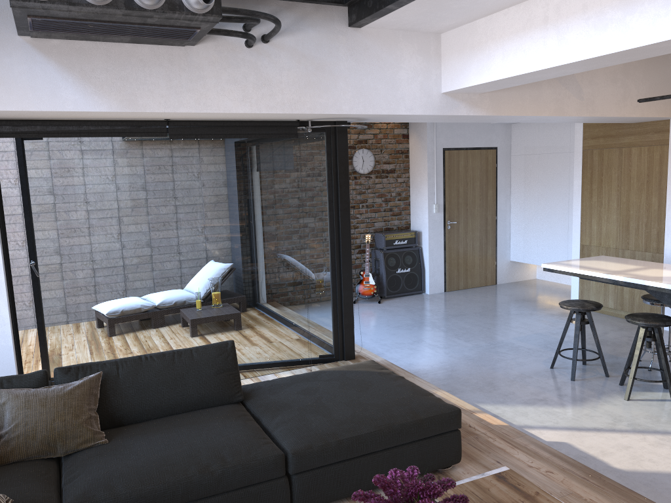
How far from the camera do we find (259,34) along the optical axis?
390cm

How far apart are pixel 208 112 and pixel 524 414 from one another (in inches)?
123

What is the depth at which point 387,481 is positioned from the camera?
1.89 meters

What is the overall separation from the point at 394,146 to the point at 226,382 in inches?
236

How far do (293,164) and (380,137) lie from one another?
3905 mm

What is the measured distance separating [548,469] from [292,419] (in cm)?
141

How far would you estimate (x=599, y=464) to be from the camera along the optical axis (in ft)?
11.7

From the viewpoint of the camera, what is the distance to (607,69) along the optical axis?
5.33 meters

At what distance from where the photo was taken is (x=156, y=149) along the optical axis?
15.2 feet

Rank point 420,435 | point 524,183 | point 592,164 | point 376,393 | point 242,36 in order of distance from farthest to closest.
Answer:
point 524,183 → point 592,164 → point 242,36 → point 376,393 → point 420,435

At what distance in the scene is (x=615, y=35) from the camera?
3157mm

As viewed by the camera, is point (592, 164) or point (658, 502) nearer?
point (658, 502)

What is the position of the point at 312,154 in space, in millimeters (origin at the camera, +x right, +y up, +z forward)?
(-188, 877, 4827)

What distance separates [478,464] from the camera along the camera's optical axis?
322 centimetres

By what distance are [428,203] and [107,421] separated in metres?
6.19

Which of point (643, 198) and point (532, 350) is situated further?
point (643, 198)

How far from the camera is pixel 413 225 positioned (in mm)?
8788

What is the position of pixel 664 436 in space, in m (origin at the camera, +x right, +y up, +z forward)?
(2.20, -1.18, 3.89)

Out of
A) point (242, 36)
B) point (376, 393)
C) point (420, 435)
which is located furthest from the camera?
point (242, 36)

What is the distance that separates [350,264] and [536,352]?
7.19 ft

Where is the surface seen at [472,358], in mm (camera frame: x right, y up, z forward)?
(1324, -952, 5632)

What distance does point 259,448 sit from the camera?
2732 mm
